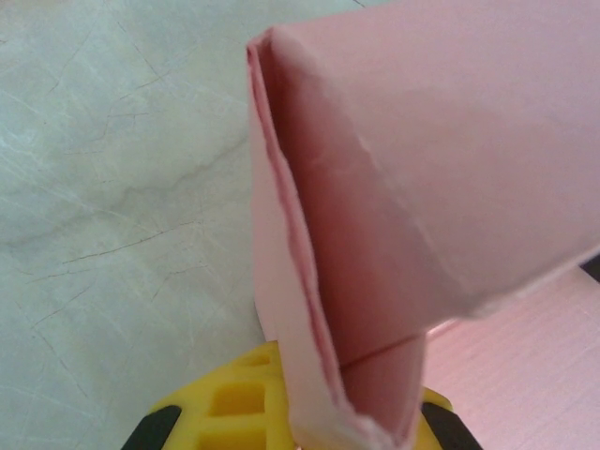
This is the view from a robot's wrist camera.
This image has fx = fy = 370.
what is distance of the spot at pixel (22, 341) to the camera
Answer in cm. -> 11.0cm
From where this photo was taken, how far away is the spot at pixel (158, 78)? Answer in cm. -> 13.8cm
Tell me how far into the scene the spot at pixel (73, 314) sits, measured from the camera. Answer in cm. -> 11.5cm
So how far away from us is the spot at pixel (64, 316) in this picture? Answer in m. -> 0.114m
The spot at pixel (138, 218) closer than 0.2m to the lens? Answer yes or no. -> Yes
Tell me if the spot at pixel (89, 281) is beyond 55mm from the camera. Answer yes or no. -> Yes
